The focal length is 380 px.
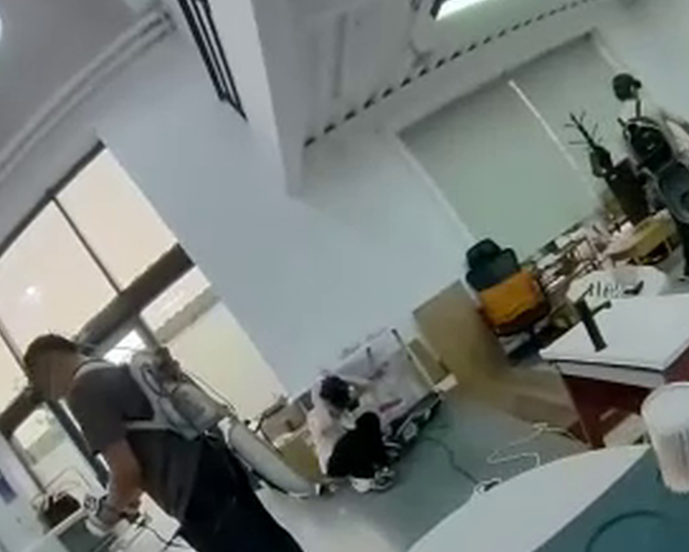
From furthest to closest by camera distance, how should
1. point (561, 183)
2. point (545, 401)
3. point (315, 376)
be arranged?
1. point (561, 183)
2. point (315, 376)
3. point (545, 401)

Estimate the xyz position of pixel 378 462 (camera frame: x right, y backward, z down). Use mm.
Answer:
(291, -2552, 1284)

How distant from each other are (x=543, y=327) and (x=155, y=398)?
12.828 ft

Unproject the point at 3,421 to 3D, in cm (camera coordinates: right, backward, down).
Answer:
(-472.7, -377.4, 169.6)

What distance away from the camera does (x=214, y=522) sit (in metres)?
1.071

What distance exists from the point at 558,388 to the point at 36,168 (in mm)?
5935

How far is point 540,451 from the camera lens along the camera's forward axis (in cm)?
173.0

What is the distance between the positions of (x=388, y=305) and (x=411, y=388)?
37.95 inches

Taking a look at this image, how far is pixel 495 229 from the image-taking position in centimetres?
448.3

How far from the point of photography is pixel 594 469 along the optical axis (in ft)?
1.582

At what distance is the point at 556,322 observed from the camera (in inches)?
156.78

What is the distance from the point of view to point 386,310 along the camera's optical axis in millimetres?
4083

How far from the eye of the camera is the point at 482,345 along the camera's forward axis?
13.161ft

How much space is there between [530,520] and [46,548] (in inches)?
64.85

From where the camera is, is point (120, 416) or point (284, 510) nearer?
point (120, 416)

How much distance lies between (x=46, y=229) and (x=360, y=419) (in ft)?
15.498

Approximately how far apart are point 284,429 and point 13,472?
4.023 meters

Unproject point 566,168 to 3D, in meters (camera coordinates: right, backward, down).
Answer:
(2.637, -4.759, -1.393)

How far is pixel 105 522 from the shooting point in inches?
37.47

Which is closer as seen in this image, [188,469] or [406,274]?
[188,469]

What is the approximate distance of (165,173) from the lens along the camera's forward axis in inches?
165.65

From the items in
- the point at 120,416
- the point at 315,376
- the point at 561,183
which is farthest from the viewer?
the point at 561,183

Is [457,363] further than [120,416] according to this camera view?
Yes
